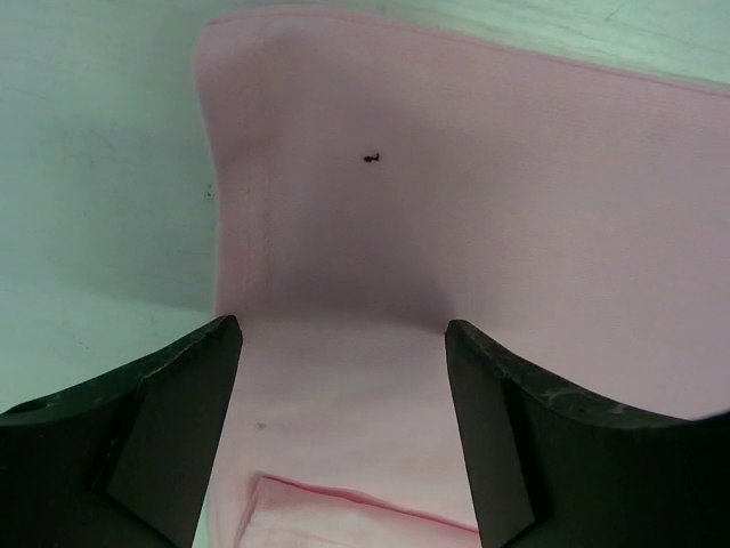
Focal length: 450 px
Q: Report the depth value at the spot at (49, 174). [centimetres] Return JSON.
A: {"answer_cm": 13.6}
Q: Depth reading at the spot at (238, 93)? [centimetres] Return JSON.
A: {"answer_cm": 12.2}
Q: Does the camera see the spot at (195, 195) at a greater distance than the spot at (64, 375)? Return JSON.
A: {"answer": false}
